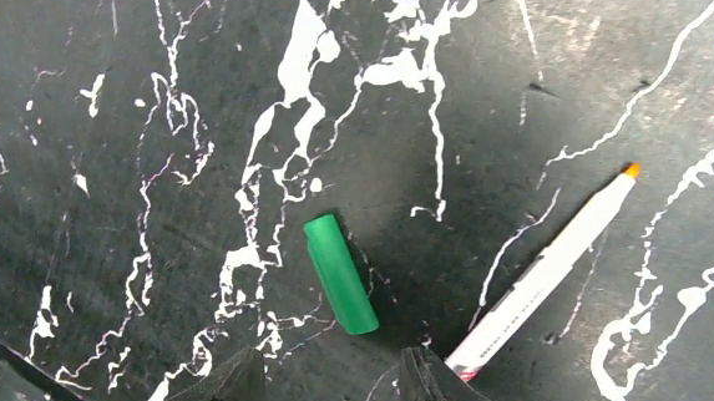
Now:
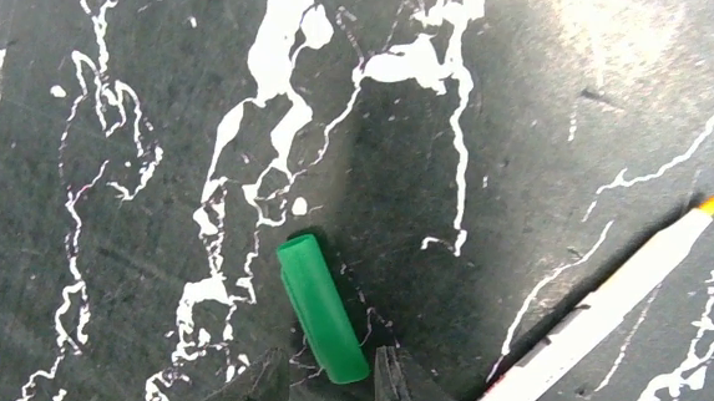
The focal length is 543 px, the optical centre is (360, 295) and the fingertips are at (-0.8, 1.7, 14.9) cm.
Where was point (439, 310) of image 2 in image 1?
[427, 268]
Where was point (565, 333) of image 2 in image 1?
[525, 281]
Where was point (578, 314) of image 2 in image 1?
[536, 265]
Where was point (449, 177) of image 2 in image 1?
[429, 157]
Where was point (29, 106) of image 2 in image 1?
[118, 115]
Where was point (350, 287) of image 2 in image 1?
[356, 250]
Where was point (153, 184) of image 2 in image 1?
[206, 172]
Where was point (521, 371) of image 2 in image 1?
[493, 317]
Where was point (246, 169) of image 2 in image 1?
[275, 157]
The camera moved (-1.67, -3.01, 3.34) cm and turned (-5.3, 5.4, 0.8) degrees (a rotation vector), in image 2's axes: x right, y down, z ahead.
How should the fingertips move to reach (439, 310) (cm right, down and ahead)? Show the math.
Match in image 1: (427, 268)
Lens distortion: small
Corrected for the turn = (427, 268) rotated by (5.3, -5.4, -0.8) degrees = (375, 217)
Disparity in y = 217 - 310 = -93 px
Pixels from centre = 217 - 295 = -78 px
Depth = (focal length * move down - pixels from centre * move ahead) / disparity = (543 * (-3.01) - (-78) * 3.34) / (-93) = (-1634.43 - (-260.52)) / (-93) = -1373.91 / (-93) = 14.8 cm
Right of the camera = (x - centre x) * depth / focal length = (439 - 360) * 14.8 / 543 = 2.2 cm
Down from the camera = (y - centre y) * depth / focal length = (310 - 295) * 14.8 / 543 = 0.4 cm
From the fingertips = (right, down, depth) - fingertips = (2.2, 0.4, 14.8) - (-0.8, 1.7, 14.9) = (3.0, -1.3, -0.1) cm
Between the fingers? maybe
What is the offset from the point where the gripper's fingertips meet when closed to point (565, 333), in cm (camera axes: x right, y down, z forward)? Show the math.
Match in image 1: (525, 281)
Lens distortion: small
Corrected for the turn = (525, 281) rotated by (5.3, -5.4, -0.8) degrees = (471, 229)
Disparity in y = 229 - 333 = -104 px
Pixels from centre = 229 - 295 = -66 px
Depth = (focal length * move down - pixels from centre * move ahead) / disparity = (543 * (-3.01) - (-66) * 3.34) / (-104) = (-1634.43 - (-220.44)) / (-104) = -1413.99 / (-104) = 13.6 cm
Right of the camera = (x - centre x) * depth / focal length = (565 - 360) * 13.6 / 543 = 5.1 cm
Down from the camera = (y - centre y) * depth / focal length = (333 - 295) * 13.6 / 543 = 1.0 cm
From the fingertips = (right, down, depth) - fingertips = (5.1, 1.0, 13.6) - (-0.8, 1.7, 14.9) = (5.9, -0.7, -1.3) cm
Between the fingers? no
